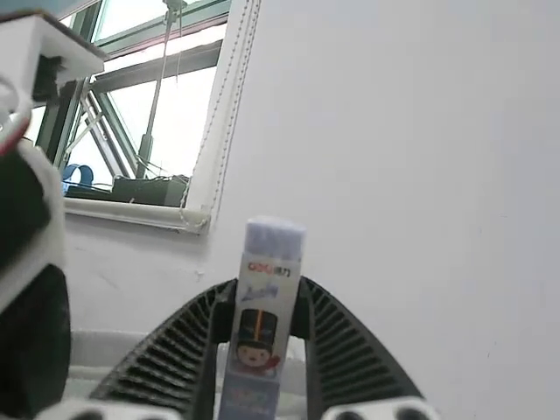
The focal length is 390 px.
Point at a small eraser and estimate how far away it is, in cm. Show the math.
Position in the image: (275, 238)
Endpoints: (246, 232), (302, 243)
Span in the image = √((302 − 246)² + (243 − 232)²) = 57 px
Physical span ≈ 1.8 cm
Distance from the camera = focal length × physical span / span in the image = 390 × 1.8 / 57 = 12.3 cm
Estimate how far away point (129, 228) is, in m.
0.740
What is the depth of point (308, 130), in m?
0.527
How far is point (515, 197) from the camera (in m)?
0.372
